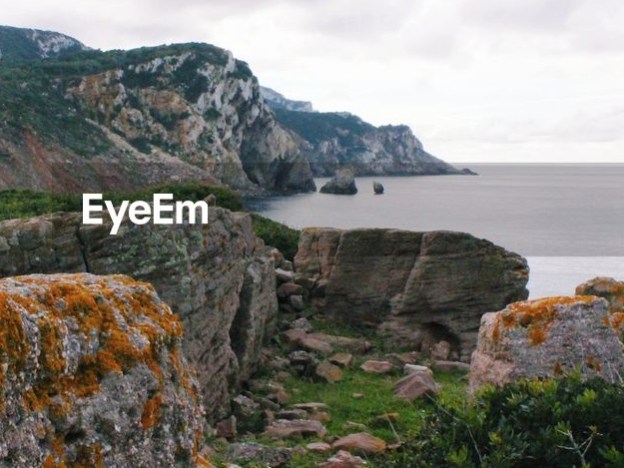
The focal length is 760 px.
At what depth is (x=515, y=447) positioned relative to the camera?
6258 millimetres

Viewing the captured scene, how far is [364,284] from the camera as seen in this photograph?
24.8 metres

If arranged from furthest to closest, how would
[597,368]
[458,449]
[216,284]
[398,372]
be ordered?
[398,372], [216,284], [597,368], [458,449]

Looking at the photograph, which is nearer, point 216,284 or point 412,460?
point 412,460

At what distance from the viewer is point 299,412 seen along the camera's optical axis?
49.5 ft

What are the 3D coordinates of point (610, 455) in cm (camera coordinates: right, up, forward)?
(210, -157, 567)

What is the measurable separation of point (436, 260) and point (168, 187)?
2007 centimetres

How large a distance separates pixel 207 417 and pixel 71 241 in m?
4.09

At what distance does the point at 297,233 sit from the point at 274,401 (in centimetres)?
1787

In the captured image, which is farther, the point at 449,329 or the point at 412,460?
the point at 449,329

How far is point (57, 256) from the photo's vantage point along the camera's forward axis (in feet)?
40.3

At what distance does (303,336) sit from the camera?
70.7ft

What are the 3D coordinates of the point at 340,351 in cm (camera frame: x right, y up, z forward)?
(77, -330, 2159)

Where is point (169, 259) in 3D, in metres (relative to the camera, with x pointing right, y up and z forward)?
(-2.64, -0.48, 13.83)

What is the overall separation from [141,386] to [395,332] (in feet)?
63.4

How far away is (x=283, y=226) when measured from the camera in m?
35.2

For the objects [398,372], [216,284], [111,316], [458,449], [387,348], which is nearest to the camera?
[111,316]

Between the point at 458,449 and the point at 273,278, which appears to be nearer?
the point at 458,449

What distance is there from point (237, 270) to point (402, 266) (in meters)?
8.83

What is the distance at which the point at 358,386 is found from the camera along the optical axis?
707 inches

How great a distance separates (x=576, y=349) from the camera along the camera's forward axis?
471 inches

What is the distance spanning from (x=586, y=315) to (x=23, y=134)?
73886 millimetres

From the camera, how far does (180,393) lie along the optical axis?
19.0 feet
